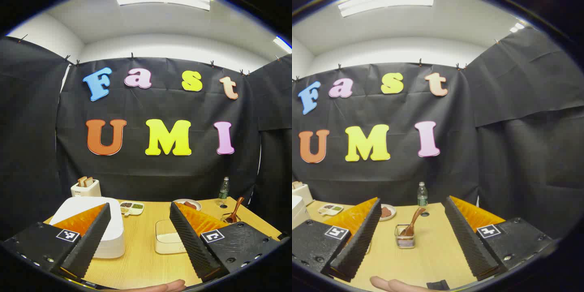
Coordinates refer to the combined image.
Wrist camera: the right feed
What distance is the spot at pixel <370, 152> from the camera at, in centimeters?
89.6 cm from the camera.
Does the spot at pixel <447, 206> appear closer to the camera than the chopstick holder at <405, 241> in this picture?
Yep
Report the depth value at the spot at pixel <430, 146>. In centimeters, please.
Looks like 105.4 cm.
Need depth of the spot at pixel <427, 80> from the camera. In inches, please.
It's about 43.4 in away.
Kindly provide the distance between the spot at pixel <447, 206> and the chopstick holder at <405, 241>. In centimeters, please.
Somewhere around 43.1 cm.
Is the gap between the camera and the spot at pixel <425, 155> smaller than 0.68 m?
Nope
